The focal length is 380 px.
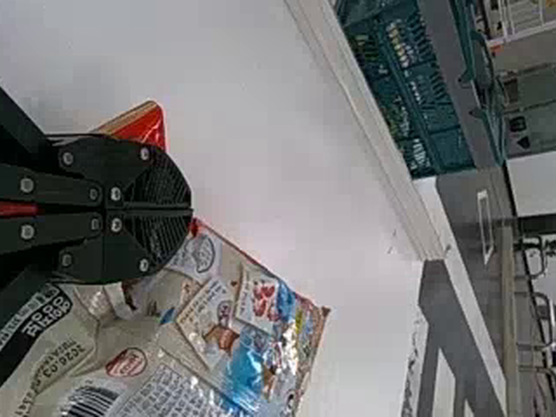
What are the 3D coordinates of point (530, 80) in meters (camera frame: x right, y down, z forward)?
(5.289, -2.680, 7.434)

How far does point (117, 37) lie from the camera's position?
9.92 inches

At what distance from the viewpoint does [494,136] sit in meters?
0.571

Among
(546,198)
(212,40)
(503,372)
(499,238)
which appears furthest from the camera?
(546,198)

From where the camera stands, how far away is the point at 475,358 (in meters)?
4.092

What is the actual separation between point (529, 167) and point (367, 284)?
9124 millimetres

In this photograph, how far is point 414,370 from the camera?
2576mm

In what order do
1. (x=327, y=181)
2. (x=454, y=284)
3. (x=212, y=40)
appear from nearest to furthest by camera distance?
(x=212, y=40)
(x=327, y=181)
(x=454, y=284)

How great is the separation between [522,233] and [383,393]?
9315 millimetres

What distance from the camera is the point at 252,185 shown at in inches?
13.26

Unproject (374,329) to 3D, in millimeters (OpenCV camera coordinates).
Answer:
(128, 160, 490)

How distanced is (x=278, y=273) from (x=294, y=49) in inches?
9.76

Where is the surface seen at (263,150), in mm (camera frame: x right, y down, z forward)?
(-13, -54, 355)

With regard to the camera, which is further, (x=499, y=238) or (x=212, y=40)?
(x=499, y=238)

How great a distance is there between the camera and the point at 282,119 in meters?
0.383

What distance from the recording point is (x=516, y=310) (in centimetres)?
639.7

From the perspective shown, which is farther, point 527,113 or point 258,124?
point 527,113

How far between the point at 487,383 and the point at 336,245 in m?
5.171

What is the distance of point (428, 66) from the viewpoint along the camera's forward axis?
1.513 ft

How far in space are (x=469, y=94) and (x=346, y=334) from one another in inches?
13.49

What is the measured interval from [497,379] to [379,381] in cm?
579.8

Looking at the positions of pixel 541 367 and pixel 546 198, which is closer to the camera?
pixel 541 367

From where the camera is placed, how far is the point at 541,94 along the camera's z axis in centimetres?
740.3
